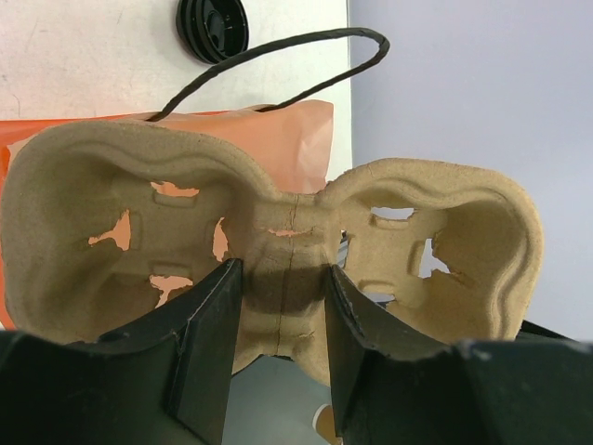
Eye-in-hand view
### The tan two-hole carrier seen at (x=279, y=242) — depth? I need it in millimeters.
137

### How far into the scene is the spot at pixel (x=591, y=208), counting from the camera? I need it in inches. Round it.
24

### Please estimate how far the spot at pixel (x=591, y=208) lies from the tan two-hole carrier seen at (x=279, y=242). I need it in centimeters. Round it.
68

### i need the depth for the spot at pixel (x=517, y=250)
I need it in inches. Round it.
6

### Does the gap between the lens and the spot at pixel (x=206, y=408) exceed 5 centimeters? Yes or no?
yes

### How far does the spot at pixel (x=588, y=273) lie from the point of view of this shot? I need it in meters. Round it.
0.63

